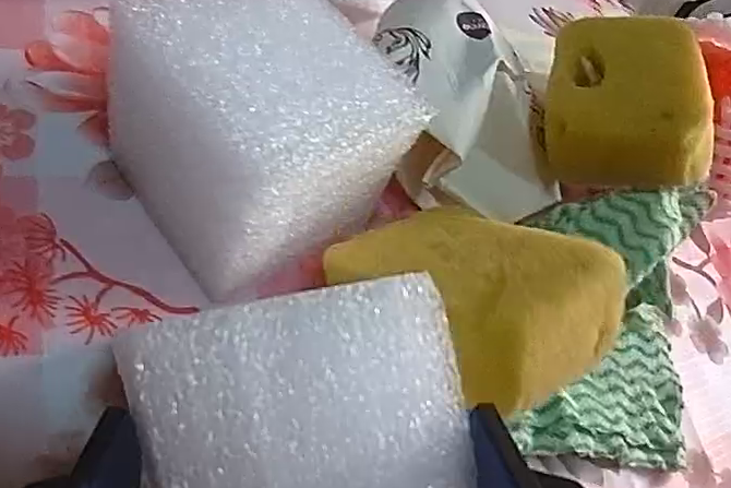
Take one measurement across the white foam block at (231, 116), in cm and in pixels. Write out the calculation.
Actual size ≈ 7.3 cm
Endpoints: (134, 187), (352, 31)
Size in pixels = √((352 - 134)² + (187 - 31)²) = 268 px
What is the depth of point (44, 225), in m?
0.172
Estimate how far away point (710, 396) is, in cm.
22.2
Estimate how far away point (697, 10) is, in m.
0.589
